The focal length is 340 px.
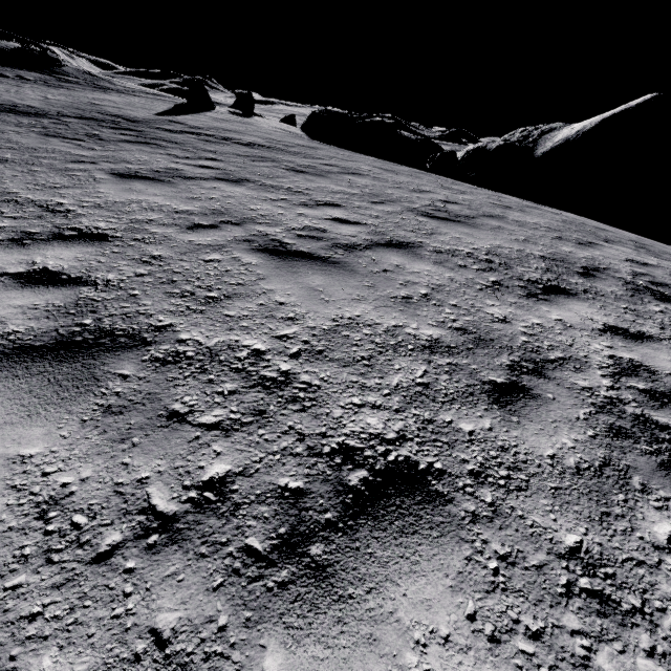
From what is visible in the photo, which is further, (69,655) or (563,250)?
(563,250)

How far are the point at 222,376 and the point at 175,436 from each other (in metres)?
0.51

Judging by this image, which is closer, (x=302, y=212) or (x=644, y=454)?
(x=644, y=454)

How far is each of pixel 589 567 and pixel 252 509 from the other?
1576 millimetres

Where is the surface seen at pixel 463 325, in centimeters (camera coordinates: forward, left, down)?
(327, -125, -10)

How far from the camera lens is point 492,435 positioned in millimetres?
2131

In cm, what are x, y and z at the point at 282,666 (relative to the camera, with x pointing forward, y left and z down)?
(113, 18, 112)

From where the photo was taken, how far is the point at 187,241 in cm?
401

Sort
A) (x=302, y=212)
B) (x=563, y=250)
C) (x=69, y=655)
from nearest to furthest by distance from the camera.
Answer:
(x=69, y=655) < (x=302, y=212) < (x=563, y=250)

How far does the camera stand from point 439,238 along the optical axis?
568 cm

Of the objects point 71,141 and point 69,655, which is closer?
point 69,655

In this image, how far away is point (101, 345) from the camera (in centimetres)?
231

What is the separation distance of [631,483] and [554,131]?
24.5 meters

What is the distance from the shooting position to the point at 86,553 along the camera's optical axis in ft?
4.32

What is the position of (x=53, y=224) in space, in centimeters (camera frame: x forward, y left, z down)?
(388, 325, -128)

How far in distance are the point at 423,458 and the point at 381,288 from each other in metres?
2.15

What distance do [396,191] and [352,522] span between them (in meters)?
8.54

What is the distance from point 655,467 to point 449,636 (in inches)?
71.7

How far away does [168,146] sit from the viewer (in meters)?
9.13

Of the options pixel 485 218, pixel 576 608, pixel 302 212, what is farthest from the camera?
pixel 485 218

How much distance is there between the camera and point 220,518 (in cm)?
149

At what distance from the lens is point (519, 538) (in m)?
1.61

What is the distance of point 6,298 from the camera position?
102 inches
